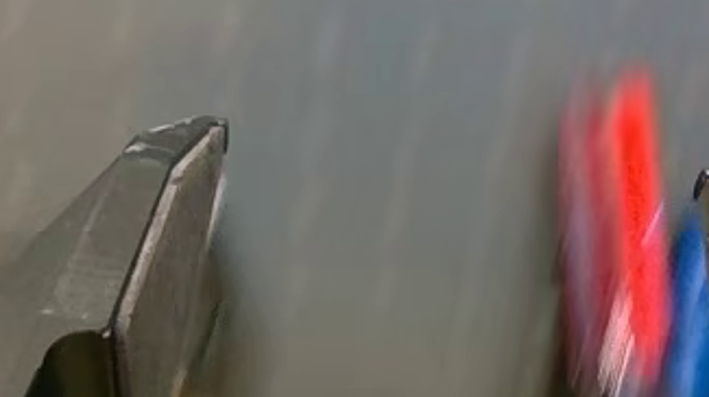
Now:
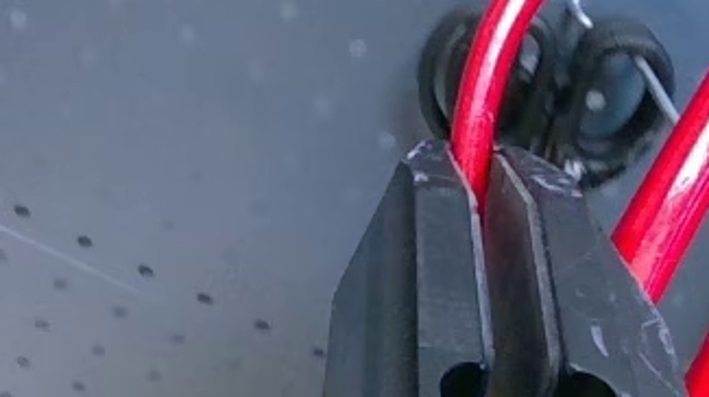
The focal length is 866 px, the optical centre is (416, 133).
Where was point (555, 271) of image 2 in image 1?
on the gripper
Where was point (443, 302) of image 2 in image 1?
on the gripper
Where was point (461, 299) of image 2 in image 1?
on the gripper
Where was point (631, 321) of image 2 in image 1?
on the gripper
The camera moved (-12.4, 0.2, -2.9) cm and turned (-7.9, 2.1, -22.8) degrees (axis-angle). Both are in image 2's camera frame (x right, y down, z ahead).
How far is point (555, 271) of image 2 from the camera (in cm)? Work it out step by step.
In image 1: it moves with the camera, so can't triangulate
Depth ≈ 8.8 cm
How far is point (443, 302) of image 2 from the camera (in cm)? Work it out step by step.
In image 1: it moves with the camera, so can't triangulate
Depth ≈ 8.5 cm
